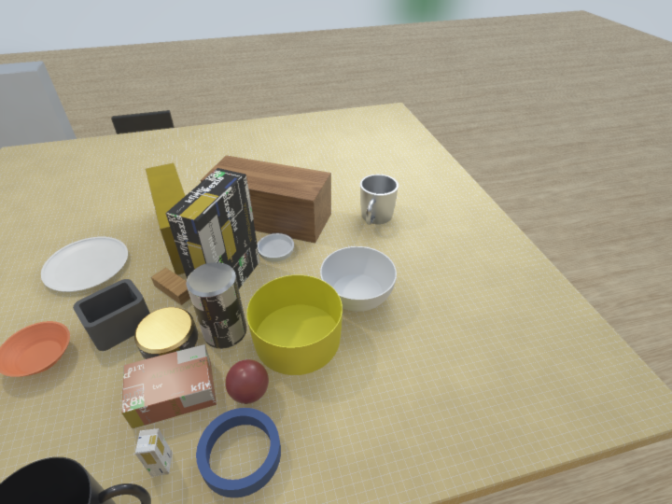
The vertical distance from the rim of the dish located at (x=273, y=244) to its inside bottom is 0.4 inches.
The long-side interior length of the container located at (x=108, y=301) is 2.8 inches.
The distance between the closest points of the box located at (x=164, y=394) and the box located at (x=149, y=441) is 1.7 inches.
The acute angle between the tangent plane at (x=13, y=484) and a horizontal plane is 90 degrees.
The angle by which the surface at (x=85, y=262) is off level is 0 degrees.
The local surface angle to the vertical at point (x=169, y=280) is 90 degrees.
